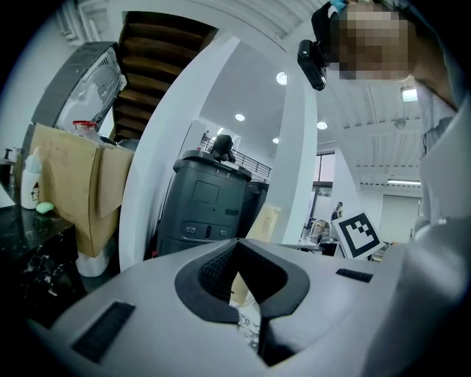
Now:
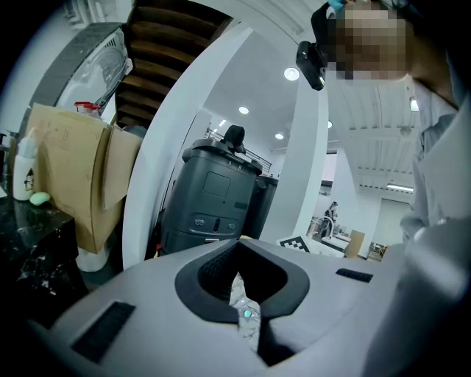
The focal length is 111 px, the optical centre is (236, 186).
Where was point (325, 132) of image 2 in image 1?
[314, 134]
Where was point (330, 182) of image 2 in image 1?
[331, 183]
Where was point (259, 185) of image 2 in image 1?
[252, 191]
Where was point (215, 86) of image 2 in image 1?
[211, 95]
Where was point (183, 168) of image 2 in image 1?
[174, 178]
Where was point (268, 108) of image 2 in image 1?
[264, 114]
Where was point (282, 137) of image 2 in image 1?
[278, 141]
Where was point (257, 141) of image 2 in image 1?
[255, 146]
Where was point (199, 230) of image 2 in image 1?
[191, 238]
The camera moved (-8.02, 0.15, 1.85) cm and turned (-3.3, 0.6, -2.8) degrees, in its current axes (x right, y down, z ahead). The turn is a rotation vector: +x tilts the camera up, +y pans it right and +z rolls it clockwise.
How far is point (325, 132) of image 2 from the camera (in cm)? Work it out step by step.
Match in image 1: (314, 134)
Lens distortion: too large to triangulate
Estimated depth ≈ 69.7 cm
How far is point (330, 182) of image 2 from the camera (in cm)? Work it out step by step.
Match in image 1: (331, 183)
Lens distortion: too large to triangulate
Estimated depth ≈ 475.4 cm
